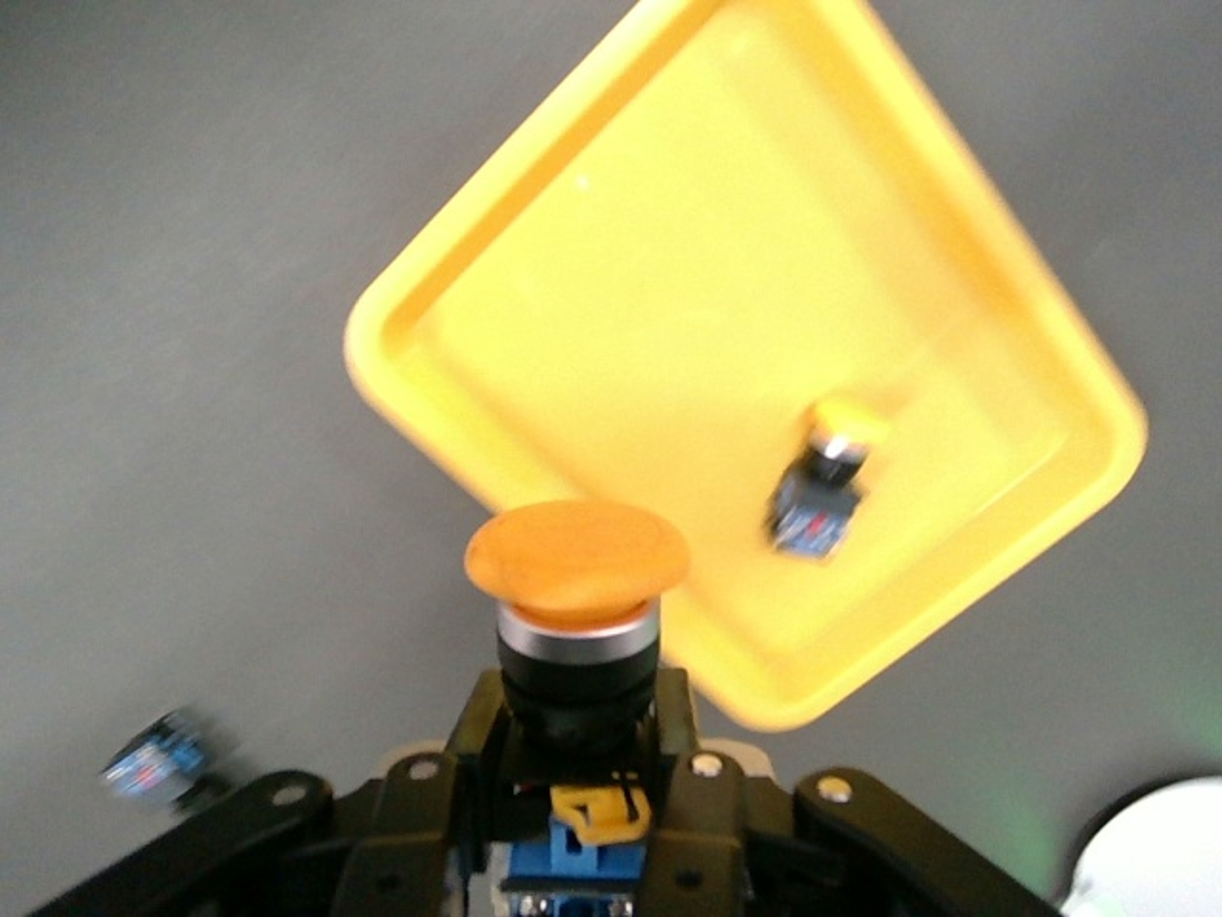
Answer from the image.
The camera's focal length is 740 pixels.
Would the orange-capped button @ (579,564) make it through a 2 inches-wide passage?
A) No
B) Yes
B)
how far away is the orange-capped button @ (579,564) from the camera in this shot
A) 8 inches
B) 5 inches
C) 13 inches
B)
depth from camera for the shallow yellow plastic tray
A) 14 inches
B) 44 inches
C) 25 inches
A)
